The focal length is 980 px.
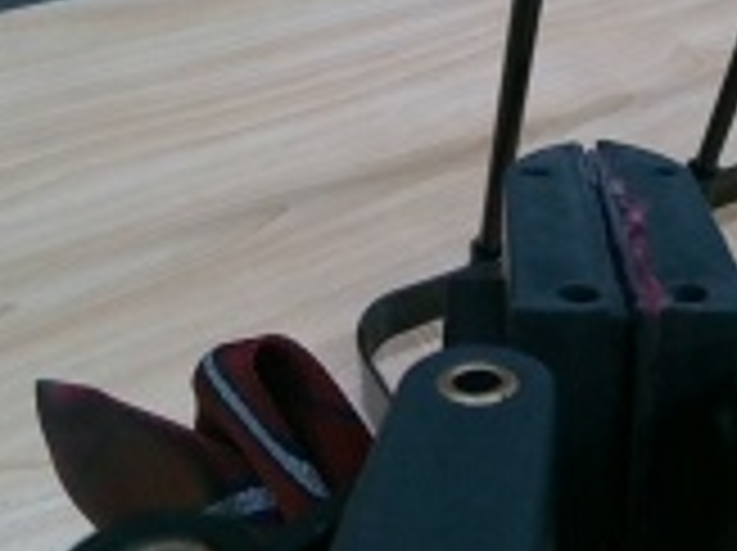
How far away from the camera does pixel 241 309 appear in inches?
13.56

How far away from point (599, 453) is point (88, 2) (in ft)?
1.42

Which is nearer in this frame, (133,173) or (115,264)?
(115,264)

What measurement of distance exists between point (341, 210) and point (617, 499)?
11.63 inches

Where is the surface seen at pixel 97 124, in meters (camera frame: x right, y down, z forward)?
(-0.108, -0.062, 0.408)

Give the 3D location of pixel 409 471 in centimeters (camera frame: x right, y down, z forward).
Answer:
(0.3, 1.2, 6.4)

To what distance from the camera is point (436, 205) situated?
376 mm

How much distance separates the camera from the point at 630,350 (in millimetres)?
81

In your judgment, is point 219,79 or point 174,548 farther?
point 219,79

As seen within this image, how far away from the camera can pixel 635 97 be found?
1.377ft

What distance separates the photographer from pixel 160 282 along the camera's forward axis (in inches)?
13.90

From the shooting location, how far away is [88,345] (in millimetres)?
335

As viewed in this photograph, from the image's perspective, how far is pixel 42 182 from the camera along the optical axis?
386 millimetres

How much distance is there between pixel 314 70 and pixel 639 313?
36.7 cm

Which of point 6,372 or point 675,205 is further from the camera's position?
point 6,372

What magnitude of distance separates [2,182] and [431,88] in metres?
0.17

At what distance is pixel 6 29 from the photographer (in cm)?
45.2
